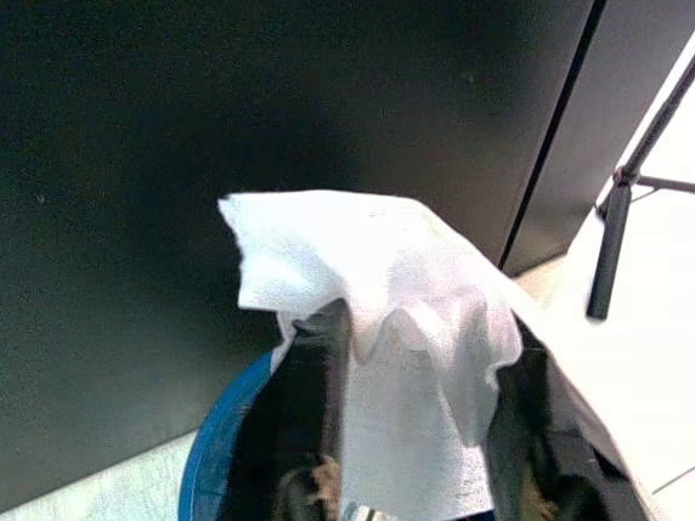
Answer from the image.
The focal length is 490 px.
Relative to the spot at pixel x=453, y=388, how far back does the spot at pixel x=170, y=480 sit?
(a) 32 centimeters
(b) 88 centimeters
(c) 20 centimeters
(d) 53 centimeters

d

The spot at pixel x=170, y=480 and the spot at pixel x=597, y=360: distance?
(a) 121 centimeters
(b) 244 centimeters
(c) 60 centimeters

c

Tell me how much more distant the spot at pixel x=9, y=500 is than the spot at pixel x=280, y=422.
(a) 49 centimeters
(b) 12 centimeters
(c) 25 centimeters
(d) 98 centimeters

a

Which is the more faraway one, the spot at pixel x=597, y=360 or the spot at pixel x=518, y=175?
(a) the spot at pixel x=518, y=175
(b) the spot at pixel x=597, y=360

b

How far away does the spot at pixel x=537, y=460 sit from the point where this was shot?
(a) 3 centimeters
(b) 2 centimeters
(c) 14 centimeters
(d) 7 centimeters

d

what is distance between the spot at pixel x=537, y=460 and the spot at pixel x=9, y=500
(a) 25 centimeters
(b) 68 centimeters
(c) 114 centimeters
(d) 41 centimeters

b

